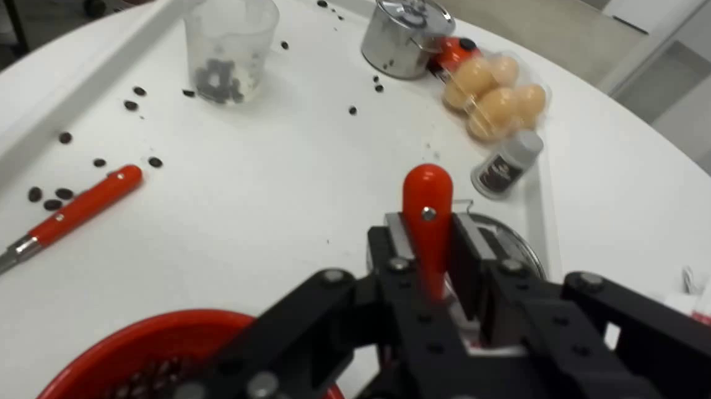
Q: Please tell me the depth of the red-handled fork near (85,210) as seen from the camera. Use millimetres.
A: 304 mm
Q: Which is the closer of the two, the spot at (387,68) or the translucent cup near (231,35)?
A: the translucent cup near (231,35)
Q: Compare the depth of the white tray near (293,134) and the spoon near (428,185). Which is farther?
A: the white tray
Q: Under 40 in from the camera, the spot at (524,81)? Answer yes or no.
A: yes
